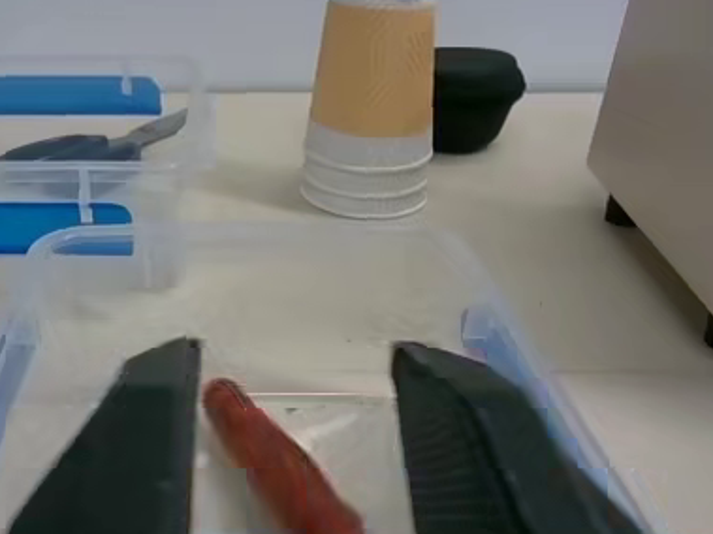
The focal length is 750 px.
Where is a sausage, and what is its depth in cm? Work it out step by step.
Location: (324, 529)
Endpoints: (263, 500), (311, 460)
Apparent span = √((311 − 263)² + (500 − 460)²) = 62 px
True span ≈ 1.8 cm
Distance from the camera = focal length × true span ÷ apparent span = 750 × 1.8 ÷ 62 = 21.8 cm
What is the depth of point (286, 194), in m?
0.44
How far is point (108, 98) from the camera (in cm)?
45.5
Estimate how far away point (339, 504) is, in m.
0.21
